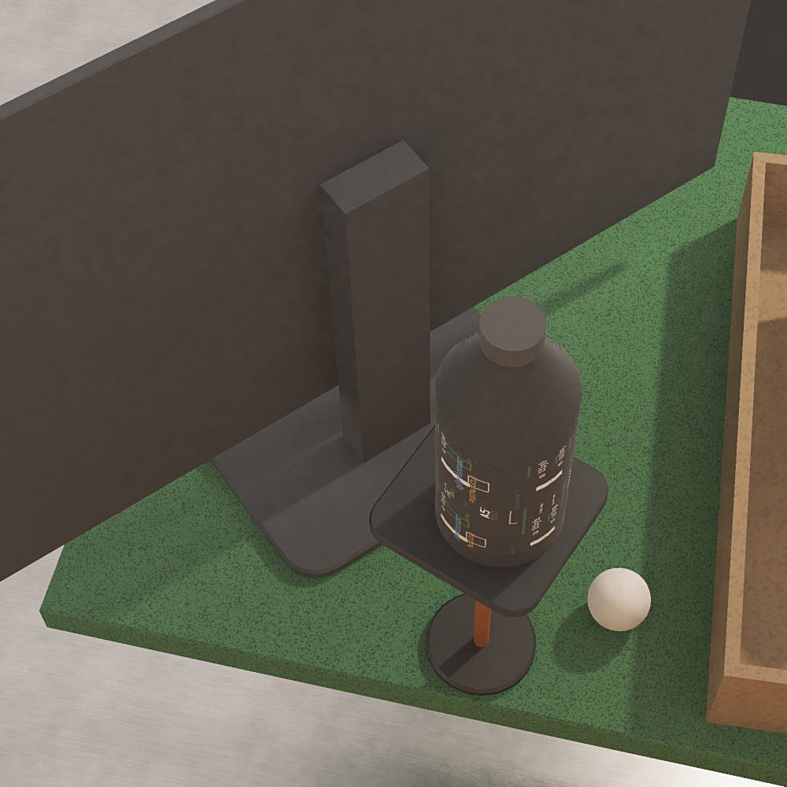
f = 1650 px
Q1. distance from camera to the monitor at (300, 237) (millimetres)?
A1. 923

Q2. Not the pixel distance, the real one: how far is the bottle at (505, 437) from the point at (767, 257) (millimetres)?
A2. 511

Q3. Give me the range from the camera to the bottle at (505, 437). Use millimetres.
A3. 762

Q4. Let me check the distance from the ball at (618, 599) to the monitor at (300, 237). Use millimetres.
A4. 307

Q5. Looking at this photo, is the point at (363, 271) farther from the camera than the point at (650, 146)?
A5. no

